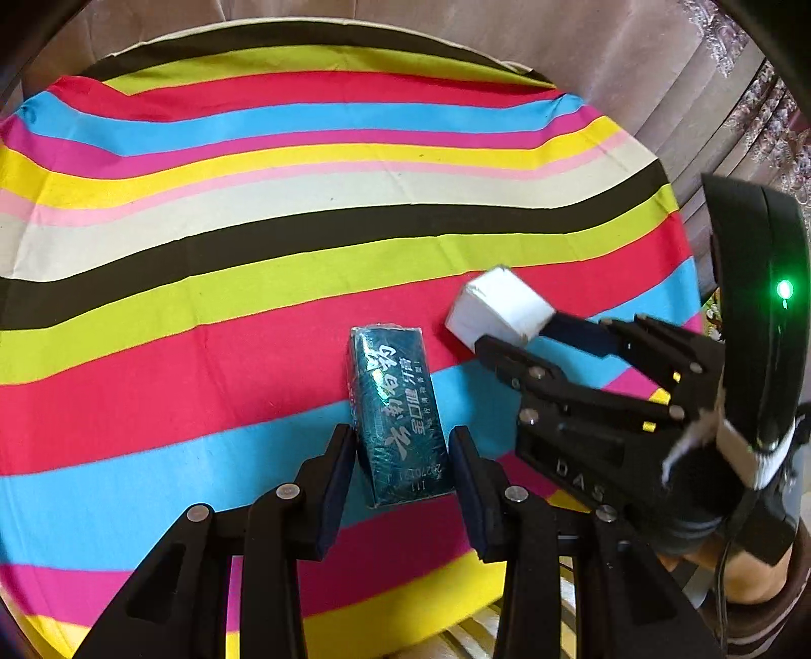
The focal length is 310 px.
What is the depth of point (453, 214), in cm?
27.7
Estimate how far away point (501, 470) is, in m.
0.086
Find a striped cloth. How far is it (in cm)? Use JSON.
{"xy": [253, 202], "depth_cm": 22.0}
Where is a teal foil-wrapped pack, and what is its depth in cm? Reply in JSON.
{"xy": [393, 405], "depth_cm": 10.7}
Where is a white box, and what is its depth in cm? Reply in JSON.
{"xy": [500, 306], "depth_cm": 15.1}
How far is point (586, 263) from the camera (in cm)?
31.0
